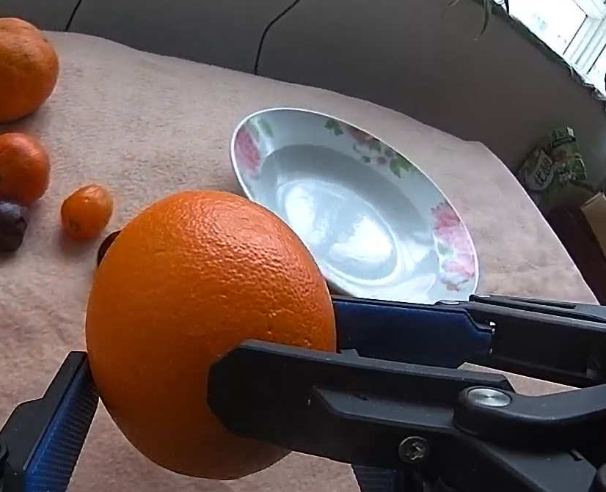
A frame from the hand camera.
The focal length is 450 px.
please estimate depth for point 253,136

270 mm.

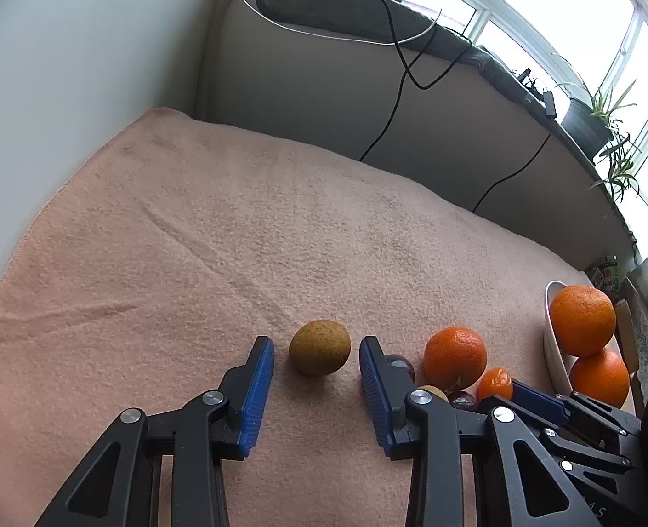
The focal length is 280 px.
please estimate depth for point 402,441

63 mm.

